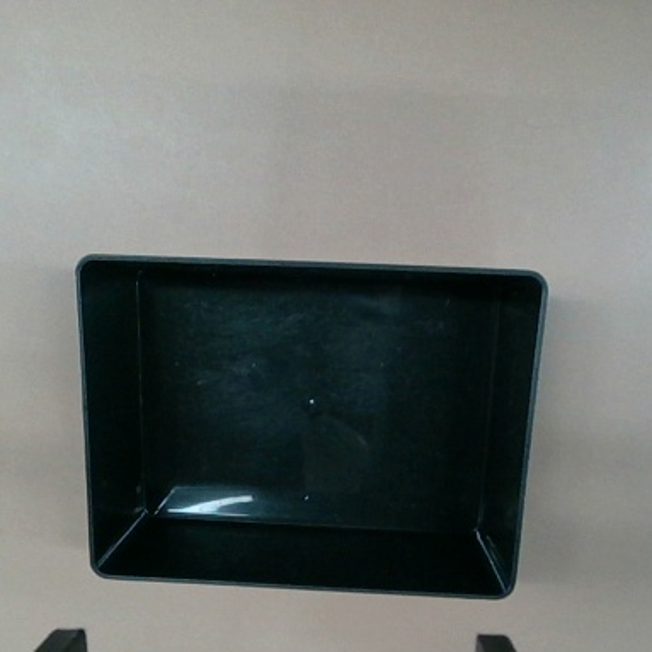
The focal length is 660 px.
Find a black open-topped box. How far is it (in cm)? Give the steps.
Pixel: (312, 266)
Edges: (84, 417), (530, 435)
Apparent span = √((530 - 84)² + (435 - 417)²) = 446 px
True span ≈ 32.3 cm
Distance = focal length × true span / apparent span = 660 × 32.3 / 446 = 47.8 cm
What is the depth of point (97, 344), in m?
0.48
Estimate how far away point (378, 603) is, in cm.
59.6
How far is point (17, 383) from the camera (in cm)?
57.0
